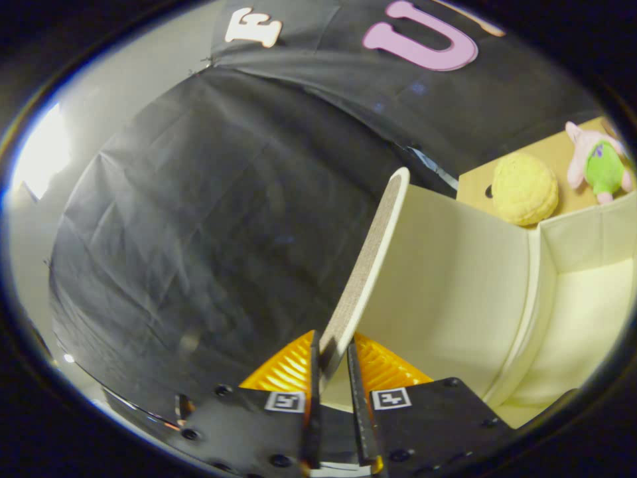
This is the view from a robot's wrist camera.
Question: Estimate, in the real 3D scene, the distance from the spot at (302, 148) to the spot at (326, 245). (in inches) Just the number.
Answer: 14.6

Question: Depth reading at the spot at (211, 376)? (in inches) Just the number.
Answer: 19.1

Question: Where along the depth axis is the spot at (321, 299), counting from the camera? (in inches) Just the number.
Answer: 24.1

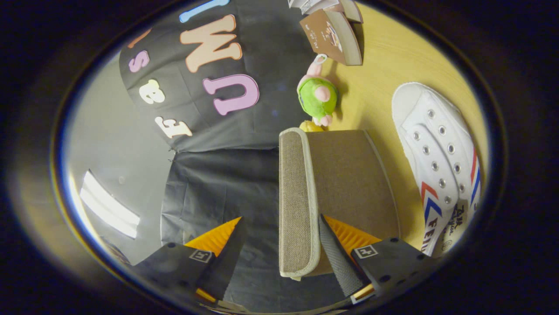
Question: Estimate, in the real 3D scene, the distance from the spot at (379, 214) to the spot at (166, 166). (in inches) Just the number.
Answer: 82.5

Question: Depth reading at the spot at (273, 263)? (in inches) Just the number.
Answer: 26.5

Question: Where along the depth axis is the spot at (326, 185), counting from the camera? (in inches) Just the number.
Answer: 7.5

